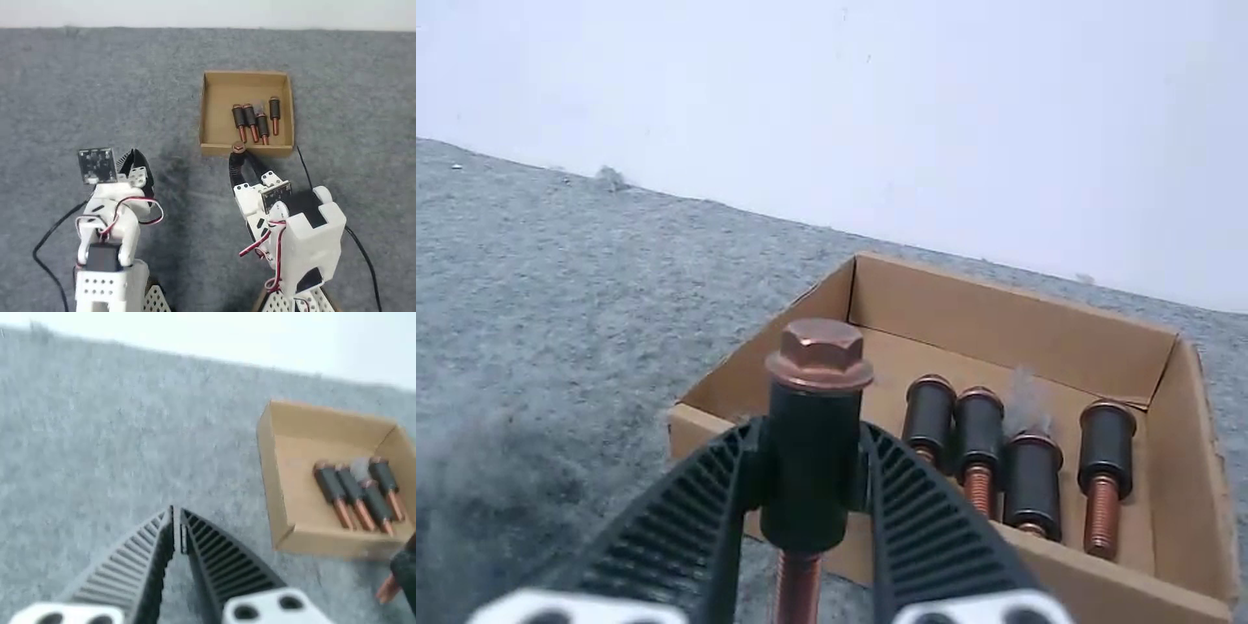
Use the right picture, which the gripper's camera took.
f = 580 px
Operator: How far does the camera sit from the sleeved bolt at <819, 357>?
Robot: 10.4 centimetres.
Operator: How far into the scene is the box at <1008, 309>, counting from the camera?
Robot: 27.5 centimetres.
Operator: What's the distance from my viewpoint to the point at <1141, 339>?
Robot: 25.7 centimetres.
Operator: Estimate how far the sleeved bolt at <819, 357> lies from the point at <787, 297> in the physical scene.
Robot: 24.6 centimetres.
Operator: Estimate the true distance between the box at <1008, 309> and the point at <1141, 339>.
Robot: 5.7 centimetres.
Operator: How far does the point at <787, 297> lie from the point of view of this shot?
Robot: 34.7 centimetres.
